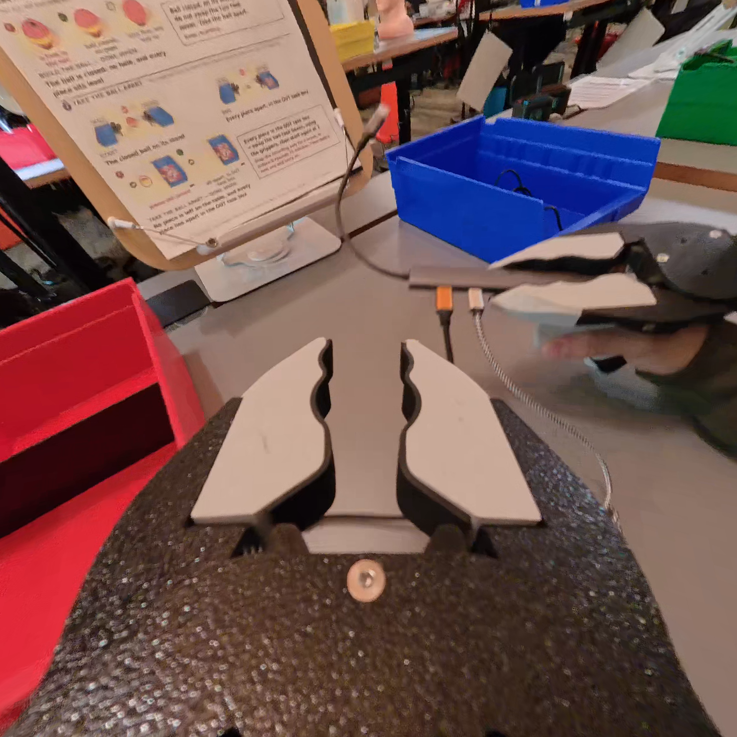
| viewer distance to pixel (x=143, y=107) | 310 mm |
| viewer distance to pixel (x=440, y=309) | 213 mm |
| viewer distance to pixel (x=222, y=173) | 351 mm |
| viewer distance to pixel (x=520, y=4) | 2461 mm |
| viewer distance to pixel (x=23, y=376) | 317 mm |
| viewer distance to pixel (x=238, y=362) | 373 mm |
